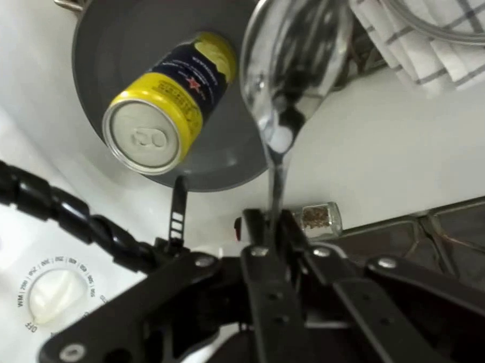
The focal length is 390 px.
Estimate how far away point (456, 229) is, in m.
0.417
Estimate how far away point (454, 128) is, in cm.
36.3
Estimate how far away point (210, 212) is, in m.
0.519
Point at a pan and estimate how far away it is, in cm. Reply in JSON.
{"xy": [240, 142], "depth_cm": 37.8}
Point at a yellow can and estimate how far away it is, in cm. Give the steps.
Position in the image: (176, 102)
Endpoints: (137, 78), (206, 121)
Size in pixels = √((206 − 137)² + (121 − 78)²) = 81 px
Actual size ≈ 5.5 cm
Distance = focal length × actual size ÷ size in pixels = 390 × 5.5 ÷ 81 = 26.5 cm
